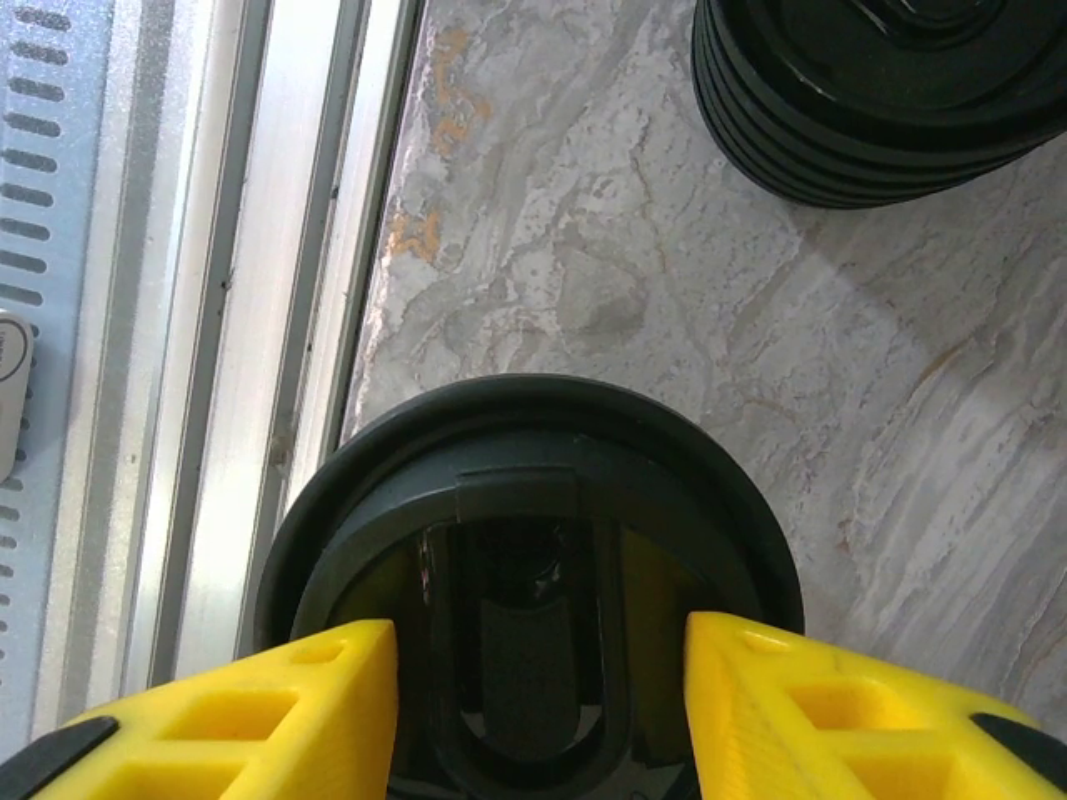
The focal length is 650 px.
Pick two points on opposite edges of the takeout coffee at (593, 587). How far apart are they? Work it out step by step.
Real size: about 8.4 cm
Edges: (260, 587), (799, 587)
Size in pixels = 799 - 260 = 539 px
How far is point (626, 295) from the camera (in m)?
0.21
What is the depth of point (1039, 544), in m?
0.21
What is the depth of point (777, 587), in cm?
10.1
